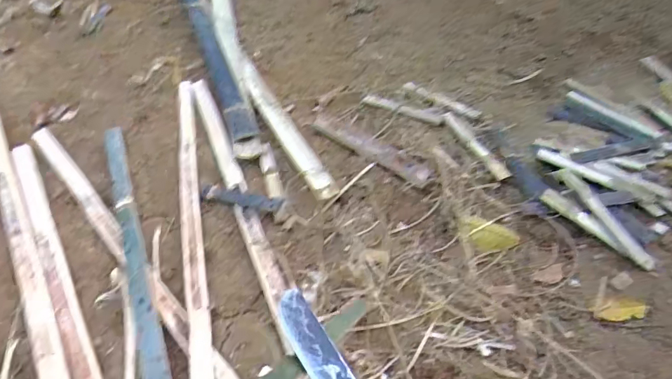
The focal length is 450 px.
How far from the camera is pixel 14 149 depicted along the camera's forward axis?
900 millimetres

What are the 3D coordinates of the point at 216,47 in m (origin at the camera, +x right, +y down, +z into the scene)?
(-0.334, -0.396, 1.252)

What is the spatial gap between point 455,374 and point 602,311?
0.900ft

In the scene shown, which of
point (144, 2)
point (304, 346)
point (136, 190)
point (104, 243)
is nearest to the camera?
point (304, 346)

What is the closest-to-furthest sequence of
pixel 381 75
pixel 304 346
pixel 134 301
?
pixel 304 346 < pixel 134 301 < pixel 381 75

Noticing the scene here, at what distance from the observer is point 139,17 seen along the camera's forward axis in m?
1.42

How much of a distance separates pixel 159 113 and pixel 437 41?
0.80 meters

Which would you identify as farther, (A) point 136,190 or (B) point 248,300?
(A) point 136,190

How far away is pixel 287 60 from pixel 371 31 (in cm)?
29.6

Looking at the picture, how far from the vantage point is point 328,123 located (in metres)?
1.04

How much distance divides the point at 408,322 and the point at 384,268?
10.2 centimetres

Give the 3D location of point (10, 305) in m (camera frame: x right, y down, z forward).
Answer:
(-0.509, 0.181, 0.702)

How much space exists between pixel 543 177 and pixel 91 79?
1.11 metres

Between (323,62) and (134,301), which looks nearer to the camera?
(134,301)

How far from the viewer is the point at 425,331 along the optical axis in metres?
0.69

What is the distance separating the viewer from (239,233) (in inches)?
33.14

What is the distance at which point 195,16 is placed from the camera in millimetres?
1413

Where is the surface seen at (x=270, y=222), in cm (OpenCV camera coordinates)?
(-12.2, 6.1, 84.4)

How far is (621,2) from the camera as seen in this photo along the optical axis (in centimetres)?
153.5

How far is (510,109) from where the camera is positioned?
104.9cm

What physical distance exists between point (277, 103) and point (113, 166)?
399mm

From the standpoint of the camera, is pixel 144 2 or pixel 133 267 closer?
pixel 133 267

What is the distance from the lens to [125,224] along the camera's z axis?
31.07 inches
